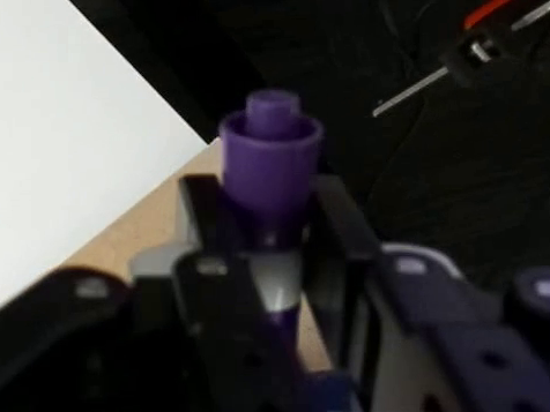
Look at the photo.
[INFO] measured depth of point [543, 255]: 122.9cm.
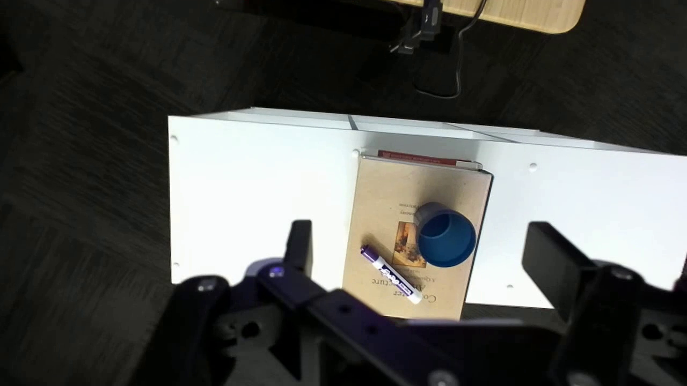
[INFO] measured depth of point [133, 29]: 117.3cm.
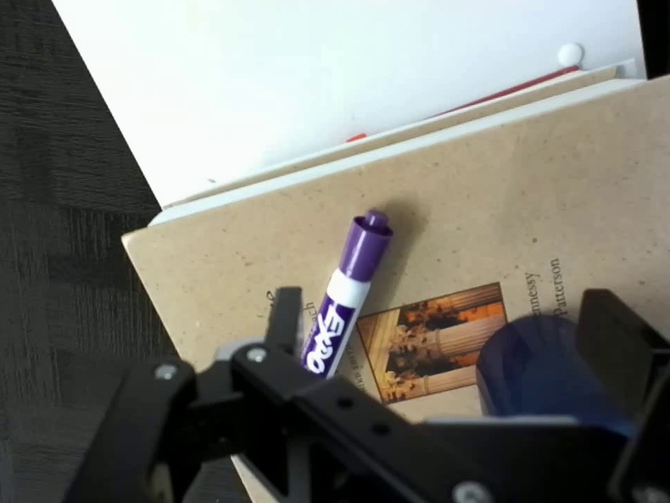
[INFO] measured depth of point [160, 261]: 23.3cm.
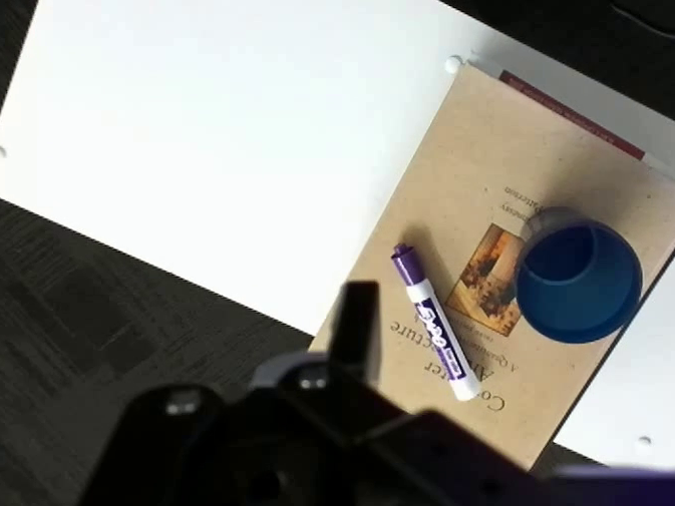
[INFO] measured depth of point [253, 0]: 57.4cm.
